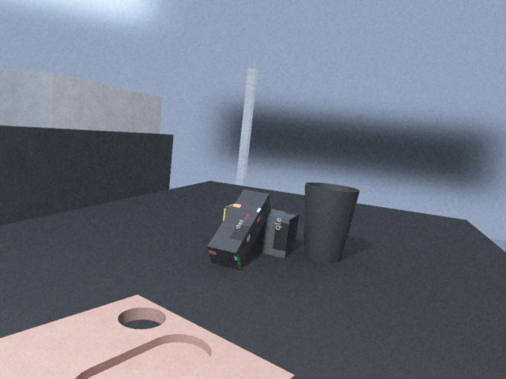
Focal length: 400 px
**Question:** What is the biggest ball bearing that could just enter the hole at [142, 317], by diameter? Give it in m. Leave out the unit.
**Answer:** 0.040

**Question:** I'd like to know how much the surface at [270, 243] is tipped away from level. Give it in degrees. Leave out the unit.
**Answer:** 90

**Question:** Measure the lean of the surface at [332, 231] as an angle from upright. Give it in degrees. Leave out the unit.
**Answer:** 7

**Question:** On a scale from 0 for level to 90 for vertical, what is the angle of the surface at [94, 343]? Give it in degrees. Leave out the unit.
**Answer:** 0

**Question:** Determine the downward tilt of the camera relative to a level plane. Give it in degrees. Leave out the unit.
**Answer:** 8

